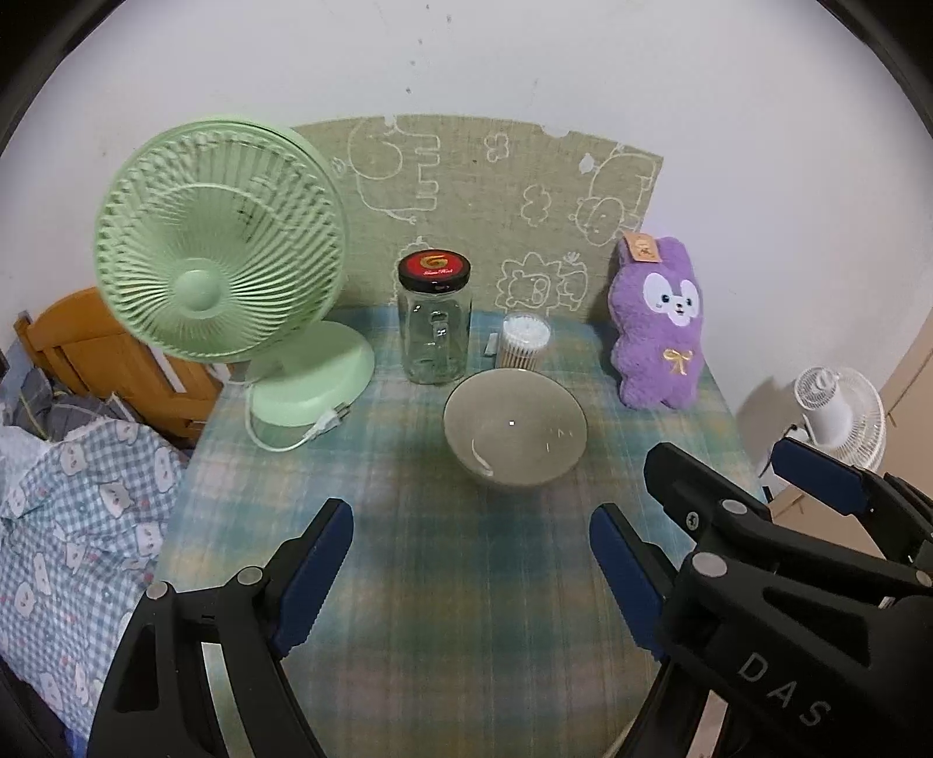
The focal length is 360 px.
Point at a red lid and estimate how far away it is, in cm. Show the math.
Position in the image: (434, 265)
Endpoints: (398, 271), (470, 271)
Span in pixels = 470 - 398 = 72 px
Physical span ~ 7.0 cm
Distance = focal length * physical span / span in pixels = 360 * 7.0 / 72 = 35.0 cm
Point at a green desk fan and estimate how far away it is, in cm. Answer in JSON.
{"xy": [222, 257], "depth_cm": 17.6}
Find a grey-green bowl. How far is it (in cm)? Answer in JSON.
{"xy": [515, 431], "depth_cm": 35.5}
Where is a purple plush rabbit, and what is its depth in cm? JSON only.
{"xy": [656, 329], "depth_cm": 38.0}
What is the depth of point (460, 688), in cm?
22.1
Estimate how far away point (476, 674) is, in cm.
23.0
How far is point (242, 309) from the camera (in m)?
0.213
